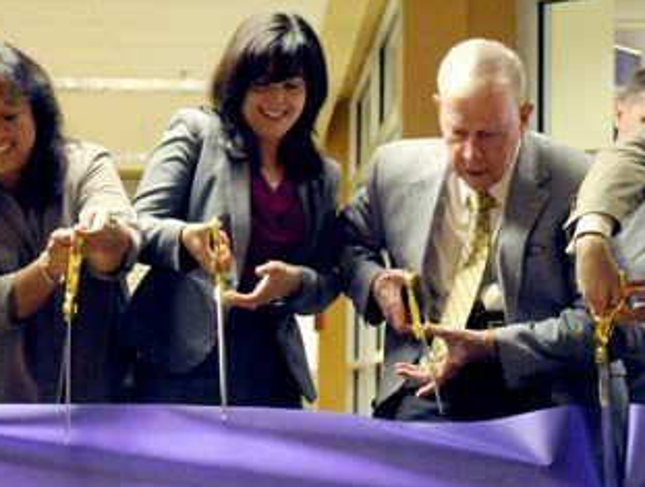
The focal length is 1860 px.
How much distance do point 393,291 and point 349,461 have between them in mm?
714

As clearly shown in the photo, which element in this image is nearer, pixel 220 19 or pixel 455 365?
pixel 455 365

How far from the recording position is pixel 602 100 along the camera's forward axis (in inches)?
259

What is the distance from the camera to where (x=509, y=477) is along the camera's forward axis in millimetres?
2306

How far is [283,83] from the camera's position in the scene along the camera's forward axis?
124 inches

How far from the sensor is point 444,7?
6.68 meters

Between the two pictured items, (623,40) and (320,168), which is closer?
(320,168)

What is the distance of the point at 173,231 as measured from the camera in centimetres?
300

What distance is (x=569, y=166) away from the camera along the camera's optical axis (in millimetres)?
3084

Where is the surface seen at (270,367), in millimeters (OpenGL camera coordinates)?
(-88, -211, -3157)

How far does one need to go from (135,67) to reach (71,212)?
23.9 ft

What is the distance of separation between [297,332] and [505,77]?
0.56 metres

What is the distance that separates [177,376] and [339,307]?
706 cm

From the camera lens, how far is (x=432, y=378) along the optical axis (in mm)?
2900

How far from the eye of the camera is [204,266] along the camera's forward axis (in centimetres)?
292

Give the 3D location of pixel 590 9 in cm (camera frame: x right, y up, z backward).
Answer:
(95, 83, -661)

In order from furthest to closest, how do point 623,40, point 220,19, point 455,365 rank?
1. point 220,19
2. point 623,40
3. point 455,365

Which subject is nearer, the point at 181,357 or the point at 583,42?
the point at 181,357

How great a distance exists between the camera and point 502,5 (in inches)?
261

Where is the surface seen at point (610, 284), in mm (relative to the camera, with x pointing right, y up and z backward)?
(382, -55, -2460)

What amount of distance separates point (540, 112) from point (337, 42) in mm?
2801

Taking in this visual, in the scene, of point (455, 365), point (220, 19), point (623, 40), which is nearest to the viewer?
point (455, 365)

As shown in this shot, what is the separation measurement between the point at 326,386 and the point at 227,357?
25.1 ft
